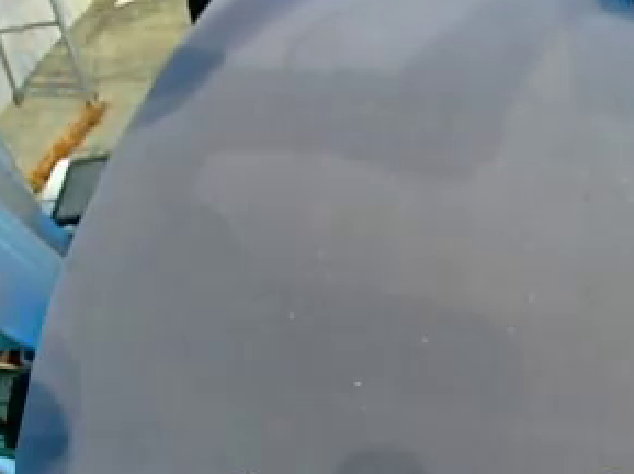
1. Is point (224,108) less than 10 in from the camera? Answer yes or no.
no
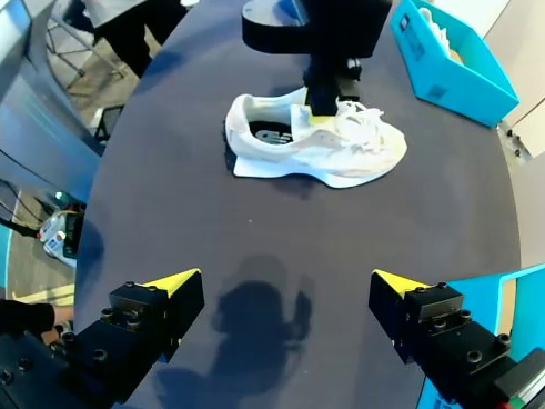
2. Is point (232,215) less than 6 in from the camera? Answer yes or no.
no
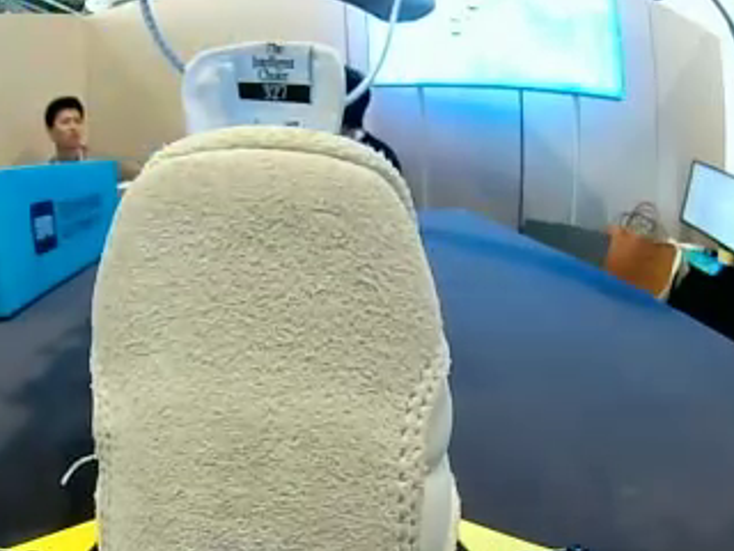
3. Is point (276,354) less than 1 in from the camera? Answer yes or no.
no
